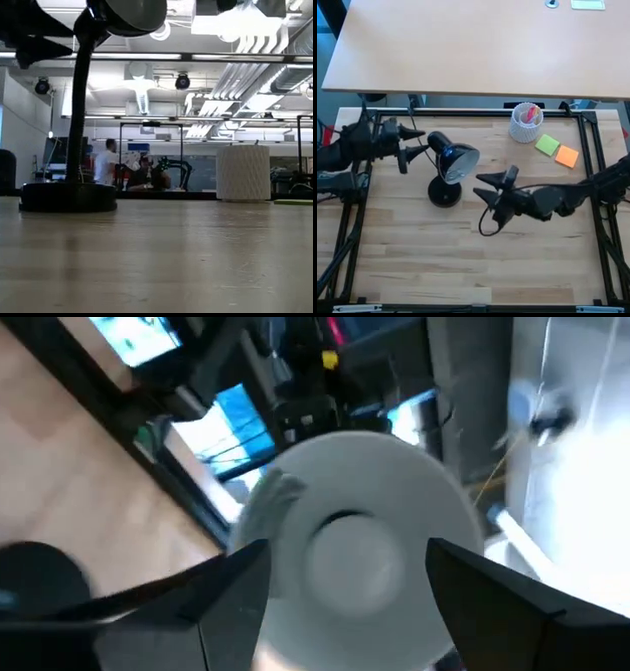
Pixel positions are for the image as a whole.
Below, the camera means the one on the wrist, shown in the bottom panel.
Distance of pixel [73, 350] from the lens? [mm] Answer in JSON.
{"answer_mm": 449}
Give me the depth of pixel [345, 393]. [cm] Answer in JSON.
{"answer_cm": 37.9}
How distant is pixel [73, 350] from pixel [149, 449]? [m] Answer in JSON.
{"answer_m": 0.159}
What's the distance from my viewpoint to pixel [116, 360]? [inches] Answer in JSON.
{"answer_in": 22.5}
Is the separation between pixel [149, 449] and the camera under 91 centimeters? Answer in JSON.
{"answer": true}
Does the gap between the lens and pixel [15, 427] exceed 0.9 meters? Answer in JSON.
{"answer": false}
